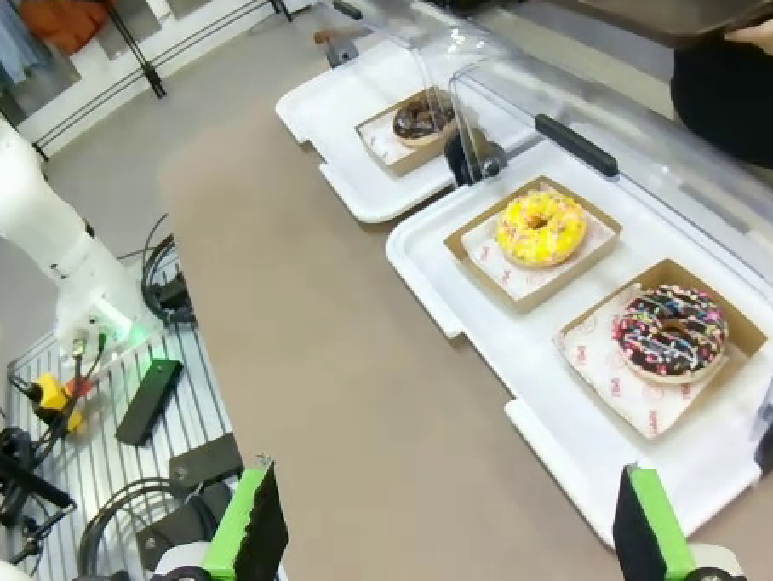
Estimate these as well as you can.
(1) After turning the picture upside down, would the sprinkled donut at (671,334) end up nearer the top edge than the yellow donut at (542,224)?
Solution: Yes
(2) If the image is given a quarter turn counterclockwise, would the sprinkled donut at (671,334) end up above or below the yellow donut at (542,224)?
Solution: Above
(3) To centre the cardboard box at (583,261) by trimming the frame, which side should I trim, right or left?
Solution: Left
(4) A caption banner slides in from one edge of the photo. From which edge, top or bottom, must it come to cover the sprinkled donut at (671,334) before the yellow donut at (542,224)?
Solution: Bottom
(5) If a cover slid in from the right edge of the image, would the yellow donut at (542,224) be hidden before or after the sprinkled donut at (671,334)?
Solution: After
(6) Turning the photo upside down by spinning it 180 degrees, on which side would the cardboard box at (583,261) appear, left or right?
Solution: Left
